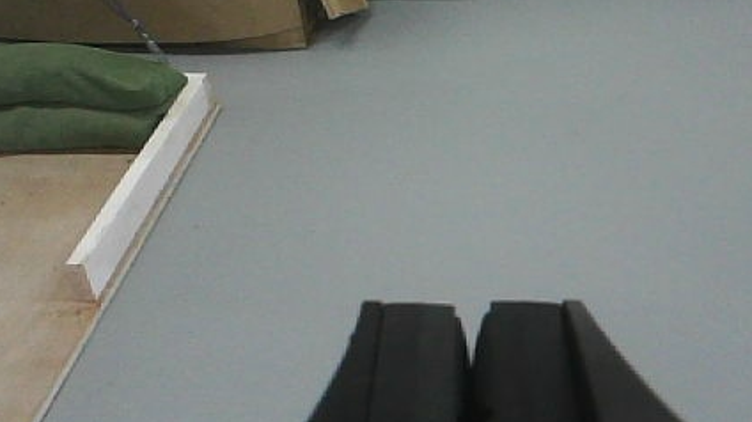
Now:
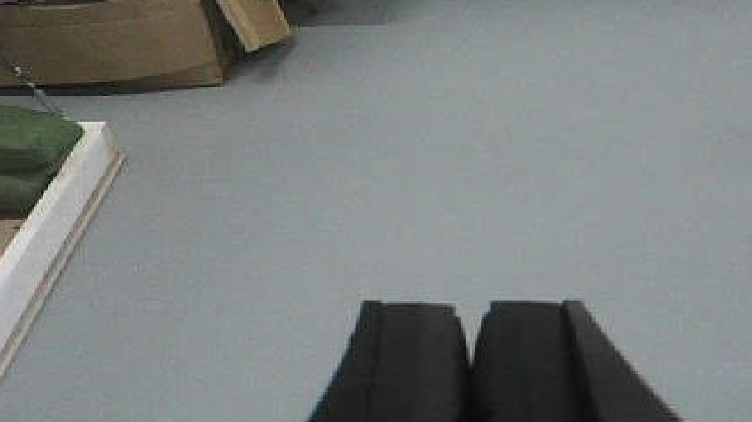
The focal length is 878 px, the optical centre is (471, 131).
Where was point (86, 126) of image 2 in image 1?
[189, 77]
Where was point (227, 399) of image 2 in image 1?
[317, 306]
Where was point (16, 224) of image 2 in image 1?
[130, 157]
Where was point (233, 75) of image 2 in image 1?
[315, 40]
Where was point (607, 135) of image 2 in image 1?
[661, 102]
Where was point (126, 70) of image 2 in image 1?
[221, 31]
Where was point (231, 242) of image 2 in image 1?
[317, 180]
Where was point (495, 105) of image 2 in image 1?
[556, 73]
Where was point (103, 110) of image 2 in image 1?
[203, 66]
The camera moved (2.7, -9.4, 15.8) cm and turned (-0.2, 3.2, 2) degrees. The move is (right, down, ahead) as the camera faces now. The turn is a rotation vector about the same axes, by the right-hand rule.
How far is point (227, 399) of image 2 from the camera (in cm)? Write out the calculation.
Match in image 1: (317, 306)
Lens distortion: small
Without the rotation = (317, 306) rotated by (0.2, -3.2, -2) degrees = (272, 311)
Shift in y = 311 - 399 = -88 px
Pixels from centre = 311 - 131 = 180 px
Depth = (focal length * move down - pixels from centre * move ahead) / shift = (878 * (-9.4) - 180 * 15.8) / (-88) = (-8253.2 - 2844) / (-88) = -11097.2 / (-88) = 126.1 cm
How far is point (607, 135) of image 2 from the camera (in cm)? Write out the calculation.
Match in image 1: (661, 102)
Lens distortion: small
Without the rotation = (661, 102) rotated by (0.2, -3.2, -2) degrees = (609, 94)
Shift in y = 94 - 135 = -41 px
Pixels from centre = 94 - 131 = -37 px
Depth = (focal length * move down - pixels from centre * move ahead) / shift = (878 * (-9.4) - (-37) * 15.8) / (-41) = (-8253.2 - (-584.6)) / (-41) = -7668.6 / (-41) = 187.0 cm
